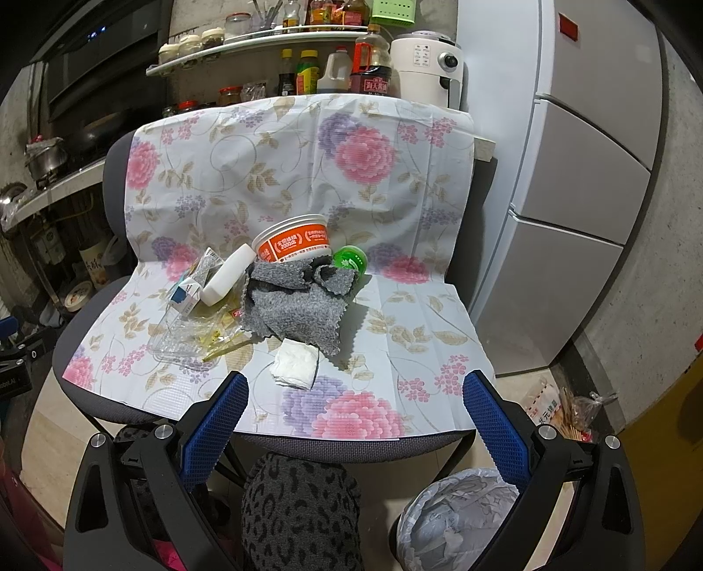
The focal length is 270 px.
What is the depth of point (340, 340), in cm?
40.8
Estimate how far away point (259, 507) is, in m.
0.25
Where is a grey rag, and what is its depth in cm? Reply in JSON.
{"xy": [295, 307], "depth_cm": 36.1}
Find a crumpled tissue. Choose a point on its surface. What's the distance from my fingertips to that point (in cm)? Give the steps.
Where the fingertips would meet: at (356, 373), depth ≈ 12.9 cm
Crumpled tissue: at (295, 364), depth ≈ 34.7 cm
Forward = object depth − fingertip depth = 34.7 − 12.9 = 21.8 cm
Right of the fingertips ≈ -7.8 cm
Down from the fingertips ≈ 5.0 cm
Distance = √(forward² + right² + down²) = √(21.8² + (-7.8)² + 5.0²) = 23.7 cm
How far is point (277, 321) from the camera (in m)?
0.37
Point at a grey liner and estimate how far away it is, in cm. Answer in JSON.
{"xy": [453, 514], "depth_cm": 45.6}
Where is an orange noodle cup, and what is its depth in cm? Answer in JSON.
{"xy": [292, 243], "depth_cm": 41.2}
